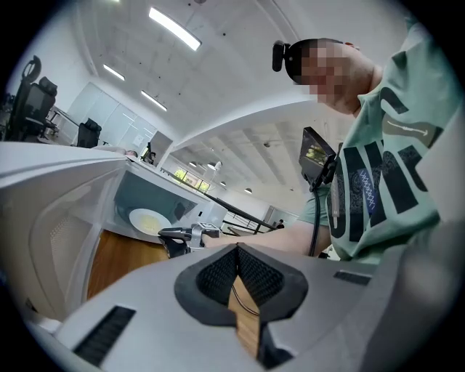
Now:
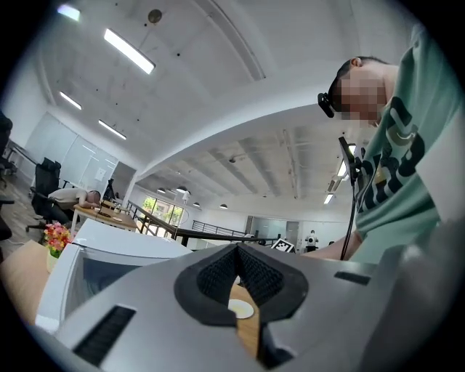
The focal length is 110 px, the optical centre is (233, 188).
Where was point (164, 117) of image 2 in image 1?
[205, 93]
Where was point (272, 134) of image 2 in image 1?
[313, 124]
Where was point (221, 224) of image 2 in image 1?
[242, 208]
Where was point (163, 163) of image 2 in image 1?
[199, 137]
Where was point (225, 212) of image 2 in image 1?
[249, 197]
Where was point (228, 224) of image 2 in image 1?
[249, 209]
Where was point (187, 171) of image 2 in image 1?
[219, 150]
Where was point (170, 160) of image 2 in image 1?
[206, 134]
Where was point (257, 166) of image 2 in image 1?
[291, 156]
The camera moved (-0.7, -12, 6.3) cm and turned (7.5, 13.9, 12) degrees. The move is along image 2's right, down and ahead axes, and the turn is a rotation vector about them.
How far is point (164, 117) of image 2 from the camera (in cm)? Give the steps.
In image 1: (205, 93)
Lens distortion: too large to triangulate
Estimated depth ≈ 271.8 cm
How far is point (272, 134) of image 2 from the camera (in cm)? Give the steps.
In image 1: (313, 124)
Lens distortion: too large to triangulate
Estimated depth ≈ 267.0 cm
